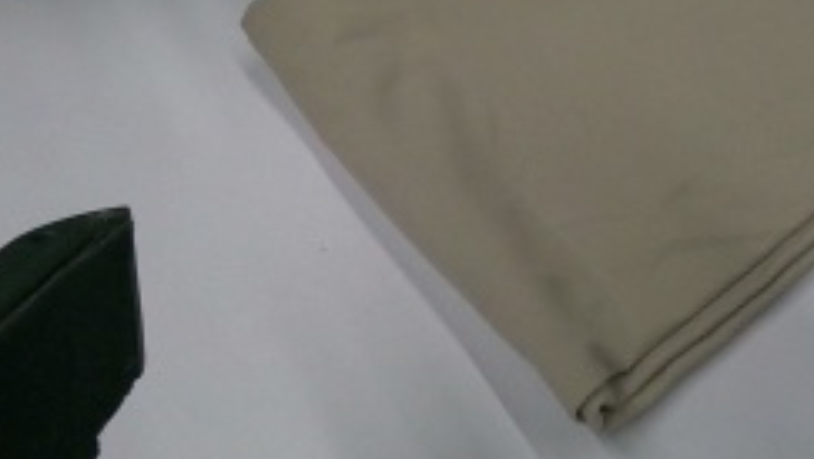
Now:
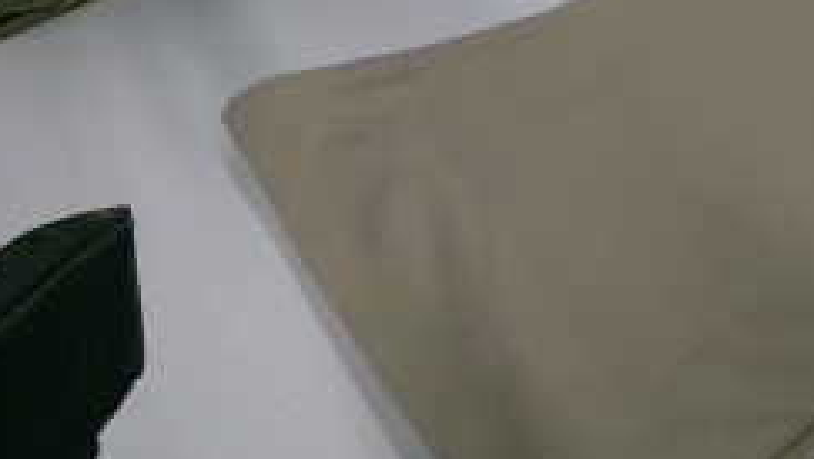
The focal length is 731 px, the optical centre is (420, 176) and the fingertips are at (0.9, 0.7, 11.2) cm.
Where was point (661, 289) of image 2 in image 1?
[646, 143]
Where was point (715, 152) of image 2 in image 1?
[690, 34]
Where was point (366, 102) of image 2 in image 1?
[374, 2]
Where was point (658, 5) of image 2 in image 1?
out of view
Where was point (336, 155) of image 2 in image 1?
[350, 45]
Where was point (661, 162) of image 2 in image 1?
[642, 43]
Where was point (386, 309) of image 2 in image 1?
[402, 166]
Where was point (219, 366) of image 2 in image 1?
[250, 234]
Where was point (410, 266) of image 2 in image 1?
[421, 131]
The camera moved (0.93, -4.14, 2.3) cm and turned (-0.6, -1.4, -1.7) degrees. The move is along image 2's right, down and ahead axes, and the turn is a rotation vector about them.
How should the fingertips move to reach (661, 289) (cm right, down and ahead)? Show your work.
In image 1: (646, 143)
Lens distortion: small
Corrected for the turn = (646, 143) rotated by (0.6, 1.4, 1.7) degrees = (667, 142)
Disparity in y = 142 − 289 = -147 px
Pixels from centre = 142 − 176 = -34 px
Depth = (focal length × move down − pixels from centre × move ahead) / disparity = (731 × (-4.14) − (-34) × 2.3) / (-147) = (-3026.34 − (-78.2)) / (-147) = -2948.14 / (-147) = 20.1 cm
Right of the camera = (x − centre x) × depth / focal length = (661 − 420) × 20.1 / 731 = 6.6 cm
Down from the camera = (y − centre y) × depth / focal length = (289 − 176) × 20.1 / 731 = 3.1 cm
Offset = (right, down, depth) − fingertips = (6.6, 3.1, 20.1) − (0.9, 0.7, 11.2) = (5.7, 2.4, 8.9) cm
Is that point where the fingertips would close? no
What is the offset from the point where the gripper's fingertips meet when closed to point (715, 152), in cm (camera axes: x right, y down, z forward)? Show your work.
In image 1: (690, 34)
Lens distortion: small
Corrected for the turn = (690, 34) rotated by (0.6, 1.4, 1.7) degrees = (715, 33)
Disparity in y = 33 − 152 = -119 px
Pixels from centre = 33 − 176 = -143 px
Depth = (focal length × move down − pixels from centre × move ahead) / disparity = (731 × (-4.14) − (-143) × 2.3) / (-119) = (-3026.34 − (-328.9)) / (-119) = -2697.44 / (-119) = 22.7 cm
Right of the camera = (x − centre x) × depth / focal length = (715 − 420) × 22.7 / 731 = 9.2 cm
Down from the camera = (y − centre y) × depth / focal length = (152 − 176) × 22.7 / 731 = -0.7 cm
Offset = (right, down, depth) − fingertips = (9.2, -0.7, 22.7) − (0.9, 0.7, 11.2) = (8.3, -1.4, 11.5) cm
Is that point where the fingertips would close? no
